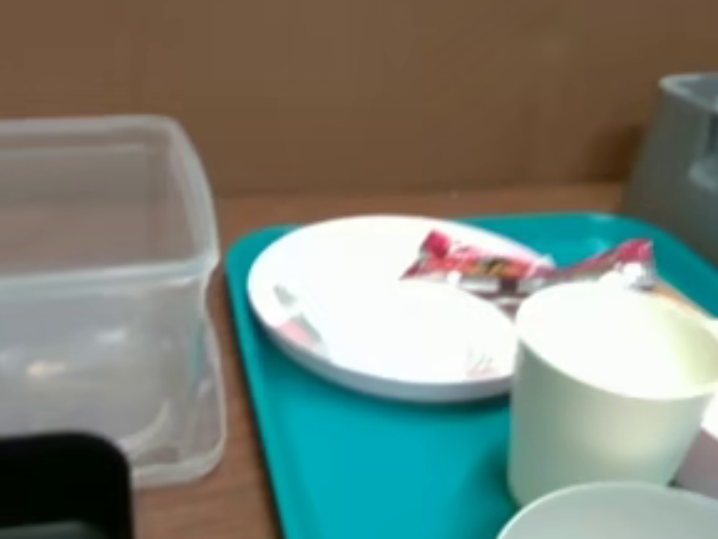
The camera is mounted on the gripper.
### Must the cup go left or right to be in the horizontal centre of the picture? Answer in JSON.
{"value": "left"}

### What camera-frame translation would place the cup at (619, 346) exactly where the teal tray at (388, 470) is (left/right, up/down, forward/back)? In cm, please. Use signs: + is right and up and forward. Answer in JSON.
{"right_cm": -9.1, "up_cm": -5.7, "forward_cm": 2.9}

### Does the cup have a width below 16 cm? Answer in JSON.
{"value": true}

